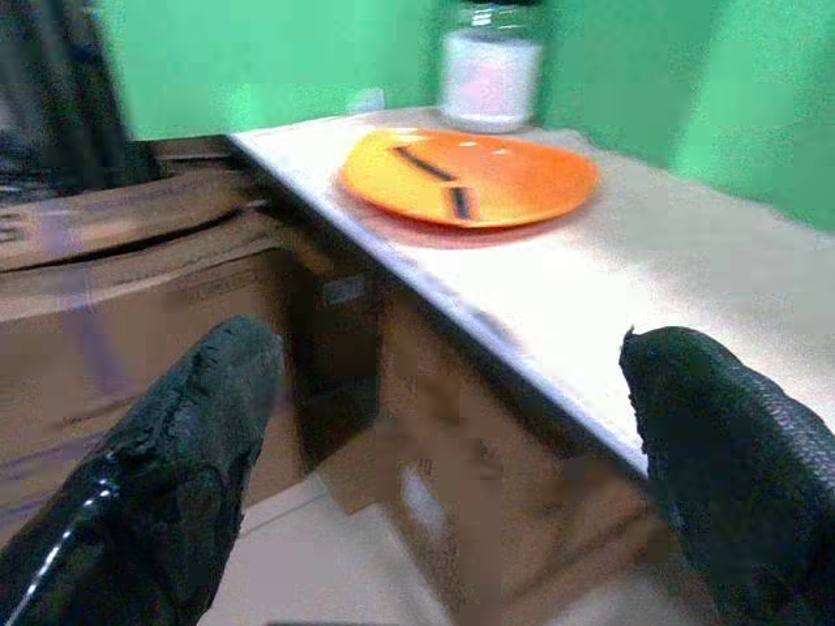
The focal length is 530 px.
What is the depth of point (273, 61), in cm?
56.3
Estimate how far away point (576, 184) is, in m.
0.46
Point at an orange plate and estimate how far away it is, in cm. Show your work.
Pixel: (457, 179)
Opposite edges: (345, 165), (589, 196)
Span in pixels = sqrt((589 - 345)**2 + (196 - 165)**2) = 246 px
True span ~ 21.0 cm
Distance = focal length * true span / span in pixels = 530 * 21.0 / 246 = 45.2 cm
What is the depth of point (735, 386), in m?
0.07
